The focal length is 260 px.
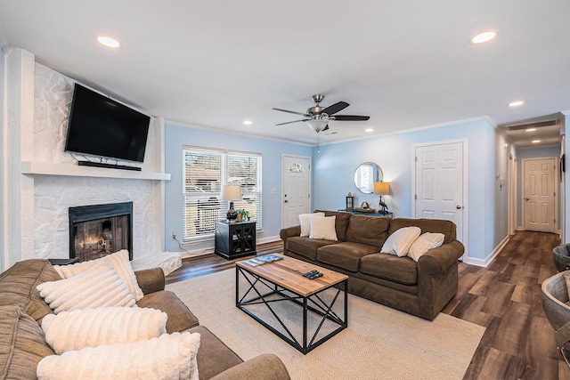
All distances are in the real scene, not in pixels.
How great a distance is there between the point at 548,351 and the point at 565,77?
2.64 m

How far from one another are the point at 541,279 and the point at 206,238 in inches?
206

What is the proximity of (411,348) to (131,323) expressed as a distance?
208cm

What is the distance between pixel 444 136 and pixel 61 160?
220 inches

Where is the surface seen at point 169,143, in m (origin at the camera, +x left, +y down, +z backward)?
(2.00, -0.80, -4.53)

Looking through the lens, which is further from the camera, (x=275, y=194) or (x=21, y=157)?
(x=275, y=194)

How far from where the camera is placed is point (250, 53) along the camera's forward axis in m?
2.26

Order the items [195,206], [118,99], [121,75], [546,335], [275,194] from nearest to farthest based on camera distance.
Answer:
1. [546,335]
2. [121,75]
3. [118,99]
4. [195,206]
5. [275,194]

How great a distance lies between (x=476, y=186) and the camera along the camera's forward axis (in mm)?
4332

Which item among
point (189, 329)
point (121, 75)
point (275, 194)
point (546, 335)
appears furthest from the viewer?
point (275, 194)

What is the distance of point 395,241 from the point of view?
3.02 meters

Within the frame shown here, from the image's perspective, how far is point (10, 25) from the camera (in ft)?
6.24

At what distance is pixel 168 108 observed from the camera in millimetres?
3830

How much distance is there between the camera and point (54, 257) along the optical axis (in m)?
2.75

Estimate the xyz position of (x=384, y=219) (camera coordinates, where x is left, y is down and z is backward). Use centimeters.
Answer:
(-137, 41, -362)

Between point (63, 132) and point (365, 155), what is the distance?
203 inches

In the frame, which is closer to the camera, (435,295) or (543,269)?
(435,295)

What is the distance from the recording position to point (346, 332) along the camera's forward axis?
2.33 metres

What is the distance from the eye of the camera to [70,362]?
79 cm

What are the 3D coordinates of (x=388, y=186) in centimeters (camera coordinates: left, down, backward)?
(-211, -7, -532)

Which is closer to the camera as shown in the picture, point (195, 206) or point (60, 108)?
point (60, 108)

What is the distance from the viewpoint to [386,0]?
160 centimetres

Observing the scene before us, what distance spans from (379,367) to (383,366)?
0.04 metres
